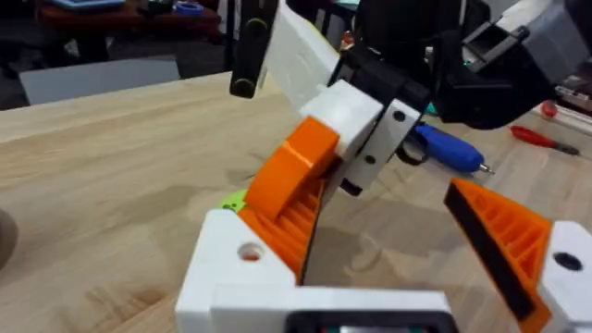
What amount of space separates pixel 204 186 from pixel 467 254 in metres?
0.328

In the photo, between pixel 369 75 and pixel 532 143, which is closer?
pixel 369 75

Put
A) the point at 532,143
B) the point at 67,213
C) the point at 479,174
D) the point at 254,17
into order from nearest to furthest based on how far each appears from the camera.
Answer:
the point at 254,17 < the point at 67,213 < the point at 479,174 < the point at 532,143

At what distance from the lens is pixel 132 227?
1.156 feet

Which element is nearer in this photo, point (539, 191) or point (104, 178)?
point (104, 178)

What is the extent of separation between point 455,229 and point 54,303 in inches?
17.10

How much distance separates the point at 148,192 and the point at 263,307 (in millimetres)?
340

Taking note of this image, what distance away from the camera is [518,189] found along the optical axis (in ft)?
1.766

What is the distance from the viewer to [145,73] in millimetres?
1799

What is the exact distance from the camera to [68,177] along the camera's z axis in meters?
0.396

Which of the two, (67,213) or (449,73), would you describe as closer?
(449,73)

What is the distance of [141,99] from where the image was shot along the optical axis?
572 mm

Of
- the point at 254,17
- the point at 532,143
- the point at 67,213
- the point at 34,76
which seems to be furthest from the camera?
the point at 34,76

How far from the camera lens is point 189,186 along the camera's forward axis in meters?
0.416

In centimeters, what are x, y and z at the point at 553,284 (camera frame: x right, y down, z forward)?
(7.3, 3.2, 9.4)

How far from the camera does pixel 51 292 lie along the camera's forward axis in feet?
0.928

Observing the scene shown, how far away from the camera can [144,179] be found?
0.412 meters

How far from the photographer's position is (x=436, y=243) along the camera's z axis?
0.406 meters

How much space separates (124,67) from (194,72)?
82.9cm

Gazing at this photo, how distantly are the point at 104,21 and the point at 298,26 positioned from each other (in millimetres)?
1594

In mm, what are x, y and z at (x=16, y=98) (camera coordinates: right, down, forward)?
(-1569, -404, 1905)

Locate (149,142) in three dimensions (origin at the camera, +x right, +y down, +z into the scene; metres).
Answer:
(-0.203, -0.038, 0.475)

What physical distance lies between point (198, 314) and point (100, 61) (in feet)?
6.532
